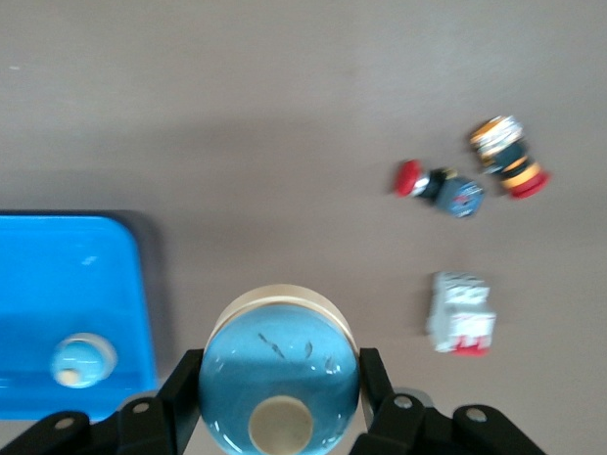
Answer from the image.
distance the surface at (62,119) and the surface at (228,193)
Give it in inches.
7.2 inches.
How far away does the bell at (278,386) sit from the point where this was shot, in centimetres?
11.9 centimetres.
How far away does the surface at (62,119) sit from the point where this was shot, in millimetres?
384 millimetres.
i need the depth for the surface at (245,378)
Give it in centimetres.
12.1 centimetres.
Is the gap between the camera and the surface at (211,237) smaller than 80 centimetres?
Yes.
